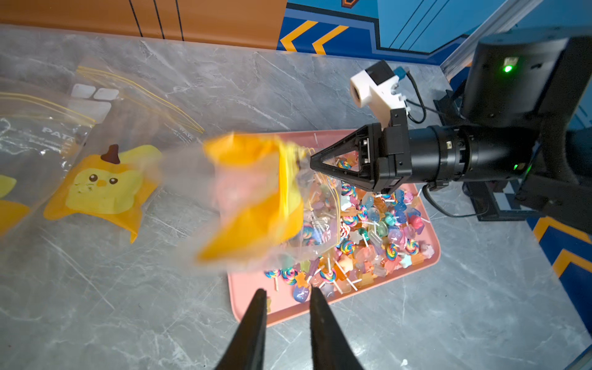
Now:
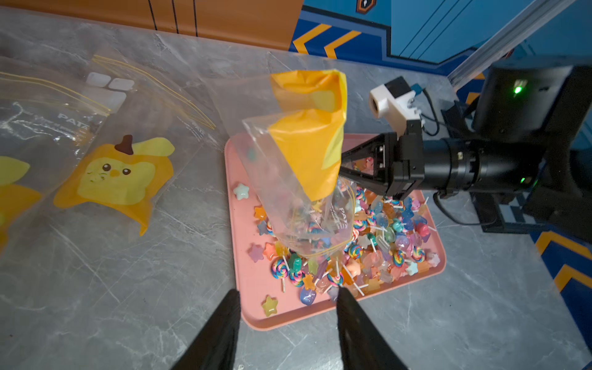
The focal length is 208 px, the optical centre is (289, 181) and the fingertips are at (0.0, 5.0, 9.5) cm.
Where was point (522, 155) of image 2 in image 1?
[514, 139]
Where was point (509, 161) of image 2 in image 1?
[501, 146]
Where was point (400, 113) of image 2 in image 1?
[383, 101]
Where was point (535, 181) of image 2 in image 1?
[528, 167]
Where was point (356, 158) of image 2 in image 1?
[339, 153]
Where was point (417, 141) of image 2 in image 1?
[402, 132]
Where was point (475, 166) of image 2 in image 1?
[465, 155]
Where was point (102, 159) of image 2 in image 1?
[88, 170]
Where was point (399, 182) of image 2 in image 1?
[385, 179]
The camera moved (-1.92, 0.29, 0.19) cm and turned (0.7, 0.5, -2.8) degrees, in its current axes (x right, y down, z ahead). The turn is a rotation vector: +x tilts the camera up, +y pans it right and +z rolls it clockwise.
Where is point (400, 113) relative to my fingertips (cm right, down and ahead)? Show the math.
Match in image 1: (383, 101)
Lens distortion: small
Corrected for the turn = (383, 101) rotated by (-0.7, -0.5, 2.8) degrees = (384, 109)
Shift in x = 384 - 400 = -16 px
Pixels from centre = 384 - 289 = 95 px
Depth = (focal length * move right - pixels from centre * move ahead) / shift = (208 * (-1.92) - 95 * 0.19) / (-16) = (-399.36 - 18.05) / (-16) = -417.41 / (-16) = 26.1 cm
Right of the camera ≈ 13.9 cm
Down from the camera ≈ -8.1 cm
From the fingertips = (right, down, depth) - fingertips = (13.9, -8.1, 26.1) - (0.0, 5.0, 9.5) = (13.9, -13.1, 16.6) cm
Between the fingers? no
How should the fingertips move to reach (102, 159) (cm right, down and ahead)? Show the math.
Match in image 1: (88, 170)
Lens distortion: small
Corrected for the turn = (88, 170) rotated by (-0.7, -0.5, 2.8) degrees = (85, 163)
Shift in x = 85 - 102 = -17 px
Pixels from centre = 85 - 289 = -204 px
Depth = (focal length * move right - pixels from centre * move ahead) / shift = (208 * (-1.92) - (-204) * 0.19) / (-17) = (-399.36 - (-38.76)) / (-17) = -360.6 / (-17) = 21.2 cm
Right of the camera = (x - centre x) * depth / focal length = (102 - 289) * 21.2 / 208 = -19.1 cm
Down from the camera = (y - centre y) * depth / focal length = (159 - 181) * 21.2 / 208 = -2.2 cm
From the fingertips = (right, down, depth) - fingertips = (-19.1, -2.2, 21.2) - (0.0, 5.0, 9.5) = (-19.1, -7.2, 11.7) cm
Between the fingers? no
